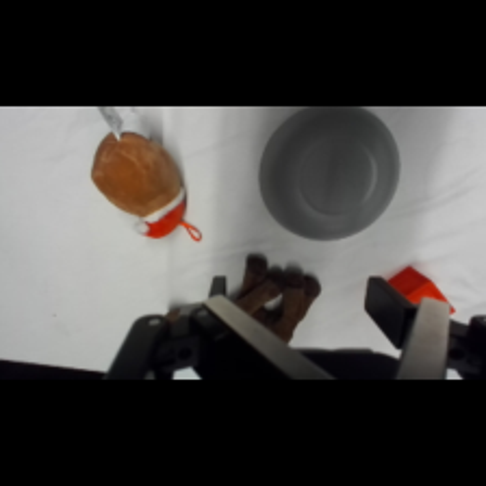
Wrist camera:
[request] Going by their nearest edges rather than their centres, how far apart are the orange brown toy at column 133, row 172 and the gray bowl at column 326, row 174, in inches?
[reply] 4
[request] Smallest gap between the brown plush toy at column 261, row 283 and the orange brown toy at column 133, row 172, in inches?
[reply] 3
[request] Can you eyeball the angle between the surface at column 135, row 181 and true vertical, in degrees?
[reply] 75
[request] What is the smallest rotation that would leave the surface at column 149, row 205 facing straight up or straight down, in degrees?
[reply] 46
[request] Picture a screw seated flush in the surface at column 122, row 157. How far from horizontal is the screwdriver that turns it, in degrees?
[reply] 76
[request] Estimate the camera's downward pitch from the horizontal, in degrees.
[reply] 74
